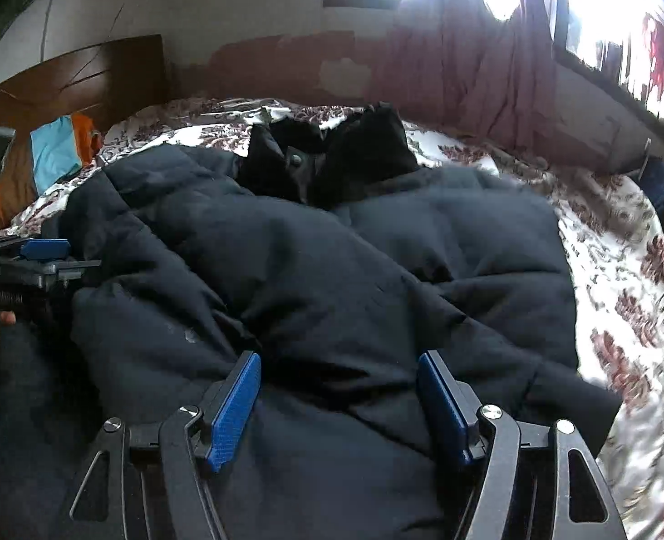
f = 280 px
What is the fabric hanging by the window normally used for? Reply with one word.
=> Shading
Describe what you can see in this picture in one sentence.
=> A dark puffy garment with a high collar is spread out on a bed with a floral cover, with black and blue gripper jaws in front of it and a reddish curtain by a bright window behind.
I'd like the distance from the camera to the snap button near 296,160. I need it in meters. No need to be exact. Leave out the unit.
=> 0.30
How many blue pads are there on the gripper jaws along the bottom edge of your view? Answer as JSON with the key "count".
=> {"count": 2}
